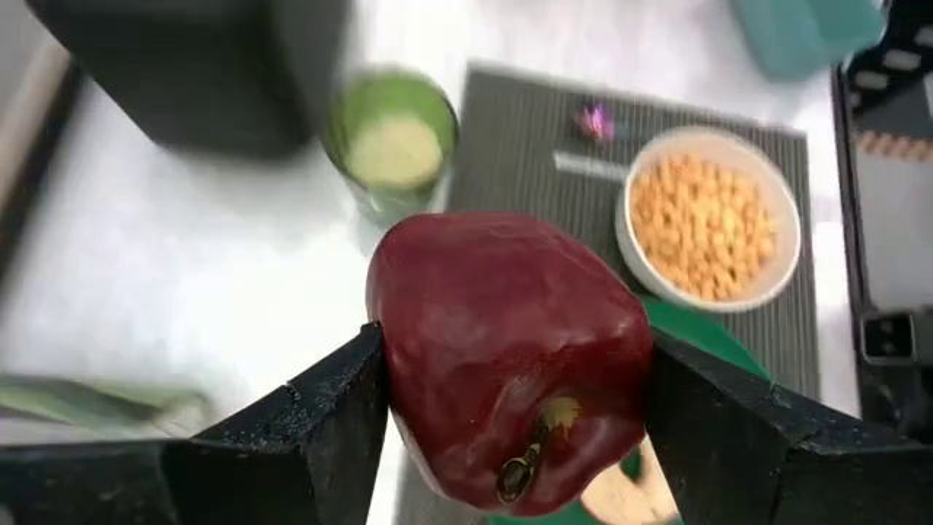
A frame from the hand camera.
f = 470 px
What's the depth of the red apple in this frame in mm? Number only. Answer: 83
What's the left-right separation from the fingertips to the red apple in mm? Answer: left by 3
